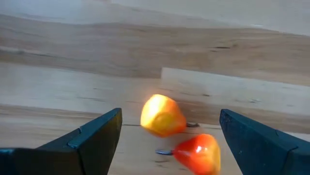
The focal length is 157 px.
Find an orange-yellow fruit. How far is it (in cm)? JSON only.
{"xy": [162, 115], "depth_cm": 10.3}
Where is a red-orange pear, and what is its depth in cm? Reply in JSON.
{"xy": [199, 154], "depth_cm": 11.1}
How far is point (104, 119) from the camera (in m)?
0.08
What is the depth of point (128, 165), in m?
0.13
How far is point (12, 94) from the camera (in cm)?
12.0
